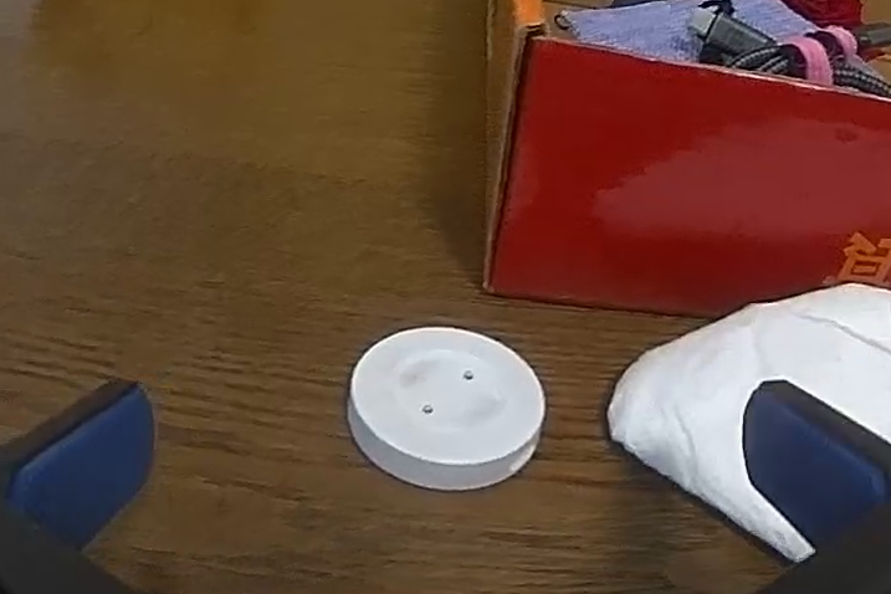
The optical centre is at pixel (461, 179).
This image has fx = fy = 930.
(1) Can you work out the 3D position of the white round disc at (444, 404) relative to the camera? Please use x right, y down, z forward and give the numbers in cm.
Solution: [-0.1, 5.0, 18.4]
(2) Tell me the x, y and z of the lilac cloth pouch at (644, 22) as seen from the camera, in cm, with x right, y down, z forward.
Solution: [6.8, -4.8, 31.8]
